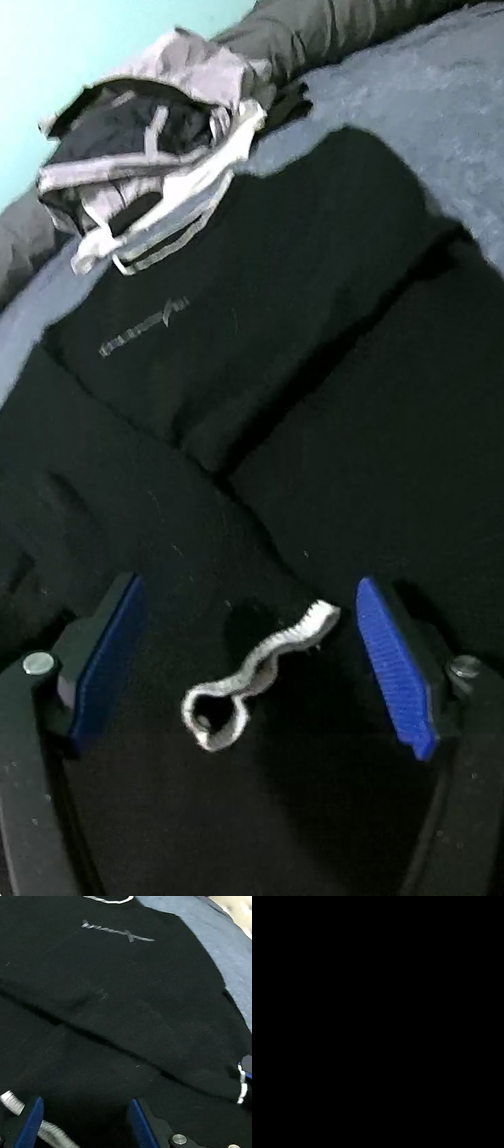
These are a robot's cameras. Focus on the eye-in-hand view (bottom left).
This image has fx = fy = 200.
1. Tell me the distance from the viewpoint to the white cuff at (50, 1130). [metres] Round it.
The camera is 0.11 metres from the white cuff at (50, 1130).
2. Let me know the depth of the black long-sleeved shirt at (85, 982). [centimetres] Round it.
Roughly 19 centimetres.
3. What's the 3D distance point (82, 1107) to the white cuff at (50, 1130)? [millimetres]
Somewhere around 28 millimetres.
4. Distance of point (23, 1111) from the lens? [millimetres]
It's roughly 85 millimetres from the lens.
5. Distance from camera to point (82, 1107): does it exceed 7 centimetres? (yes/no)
Yes.
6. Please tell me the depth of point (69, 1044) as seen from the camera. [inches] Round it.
It's roughly 6 inches from the lens.
